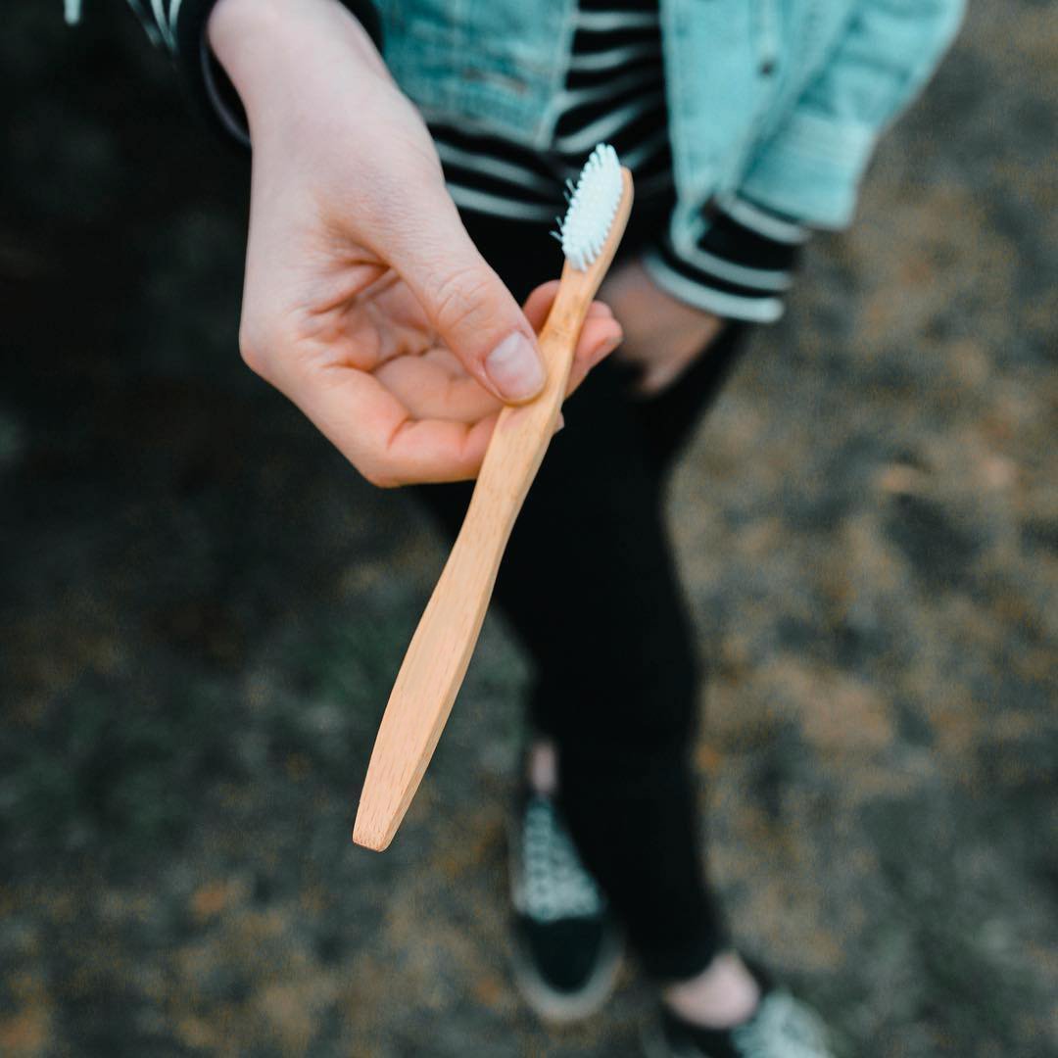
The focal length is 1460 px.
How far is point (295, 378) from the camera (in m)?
0.803
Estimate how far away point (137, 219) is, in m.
1.612
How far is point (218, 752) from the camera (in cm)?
143.5
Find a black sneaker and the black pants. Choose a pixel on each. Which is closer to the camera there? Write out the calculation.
Black sneaker: at (558, 918), depth: about 135.4 cm
Black pants: at (612, 623), depth: about 98.2 cm
Depths: 98.2 < 135.4
Closer: black pants
